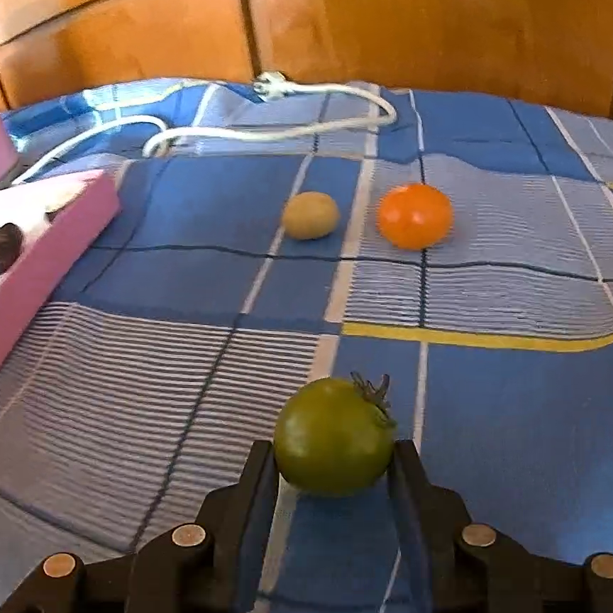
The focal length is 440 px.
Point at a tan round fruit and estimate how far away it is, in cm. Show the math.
Location: (311, 215)
Edge pixels: (281, 219), (340, 212)
Span in the image = sqrt((340 - 281)^2 + (219 - 212)^2) = 59 px
Real span ≈ 3.1 cm
Distance = focal length * real span / span in the image = 440 * 3.1 / 59 = 23.1 cm
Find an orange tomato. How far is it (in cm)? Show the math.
Location: (414, 215)
Edge pixels: (374, 216), (454, 216)
Span in the image = 454 - 374 = 80 px
Real span ≈ 4.0 cm
Distance = focal length * real span / span in the image = 440 * 4.0 / 80 = 22.0 cm
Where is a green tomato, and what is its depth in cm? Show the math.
Location: (333, 435)
Edge pixels: (273, 443), (396, 430)
Span in the image = sqrt((396 - 273)^2 + (443 - 430)^2) = 124 px
Real span ≈ 3.2 cm
Distance = focal length * real span / span in the image = 440 * 3.2 / 124 = 11.4 cm
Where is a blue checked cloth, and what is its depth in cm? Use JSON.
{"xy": [555, 409], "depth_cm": 14.4}
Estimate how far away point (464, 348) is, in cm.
16.9
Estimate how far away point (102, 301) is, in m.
0.204
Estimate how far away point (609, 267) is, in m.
0.197
